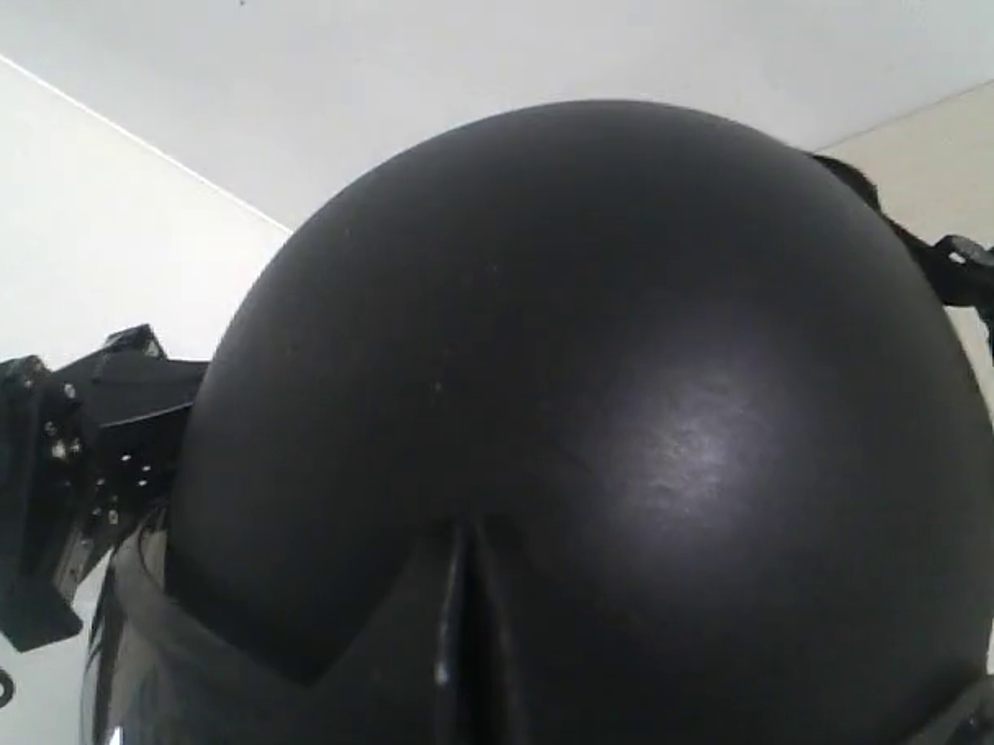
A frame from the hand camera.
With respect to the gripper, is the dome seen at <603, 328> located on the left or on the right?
right
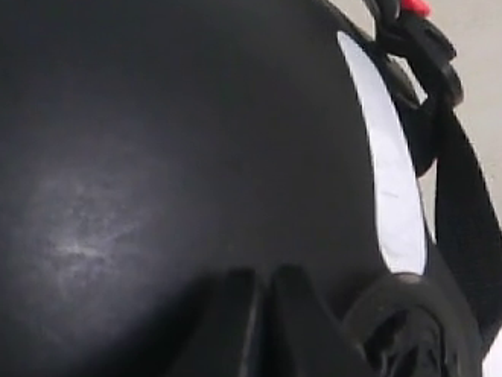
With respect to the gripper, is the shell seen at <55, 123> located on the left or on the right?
left
